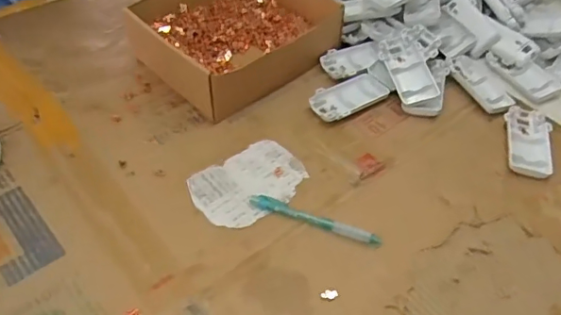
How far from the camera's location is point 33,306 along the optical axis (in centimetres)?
43.9

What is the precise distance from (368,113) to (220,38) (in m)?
0.215

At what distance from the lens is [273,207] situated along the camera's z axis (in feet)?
1.679

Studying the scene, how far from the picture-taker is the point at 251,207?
516 mm

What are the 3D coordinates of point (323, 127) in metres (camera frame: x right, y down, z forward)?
(0.048, -0.033, 0.590)

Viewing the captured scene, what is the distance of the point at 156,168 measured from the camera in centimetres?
54.3

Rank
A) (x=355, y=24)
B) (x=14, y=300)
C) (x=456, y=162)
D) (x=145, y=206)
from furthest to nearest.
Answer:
(x=355, y=24) > (x=456, y=162) > (x=145, y=206) > (x=14, y=300)

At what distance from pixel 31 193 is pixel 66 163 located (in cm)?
4.6

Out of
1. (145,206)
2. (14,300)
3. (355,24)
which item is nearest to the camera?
(14,300)

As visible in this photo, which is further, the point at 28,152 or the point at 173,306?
the point at 28,152

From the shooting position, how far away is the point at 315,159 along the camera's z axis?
55.9cm

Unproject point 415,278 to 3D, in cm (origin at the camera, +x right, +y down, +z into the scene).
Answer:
(12.2, 11.0, 47.6)

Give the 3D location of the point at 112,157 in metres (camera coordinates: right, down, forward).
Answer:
(-0.174, 0.000, 0.547)

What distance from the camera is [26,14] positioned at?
715mm

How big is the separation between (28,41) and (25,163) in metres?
0.209

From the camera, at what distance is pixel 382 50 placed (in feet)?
2.070

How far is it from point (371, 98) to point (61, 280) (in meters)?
0.378

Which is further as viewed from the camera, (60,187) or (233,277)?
(60,187)

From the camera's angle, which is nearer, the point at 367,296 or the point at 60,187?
the point at 367,296

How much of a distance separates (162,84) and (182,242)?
8.72 inches

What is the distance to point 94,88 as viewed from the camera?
0.613 metres

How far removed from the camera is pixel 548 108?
62.2cm

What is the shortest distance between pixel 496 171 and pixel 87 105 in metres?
0.457
